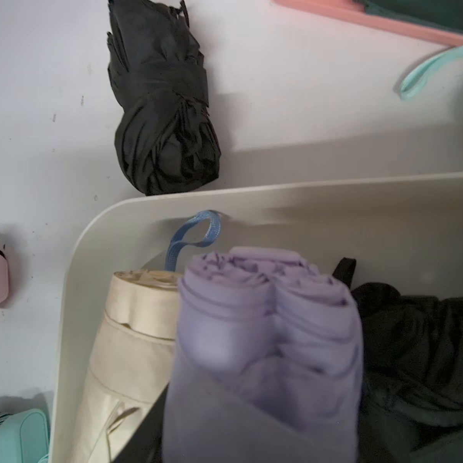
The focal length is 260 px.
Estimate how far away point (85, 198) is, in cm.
26.9
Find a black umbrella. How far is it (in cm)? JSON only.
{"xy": [168, 148], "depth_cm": 18.7}
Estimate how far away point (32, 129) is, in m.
0.304
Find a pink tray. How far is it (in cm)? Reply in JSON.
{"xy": [350, 15], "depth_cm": 22.0}
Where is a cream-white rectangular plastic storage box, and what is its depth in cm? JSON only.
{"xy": [445, 235], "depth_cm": 18.1}
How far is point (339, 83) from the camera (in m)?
0.220
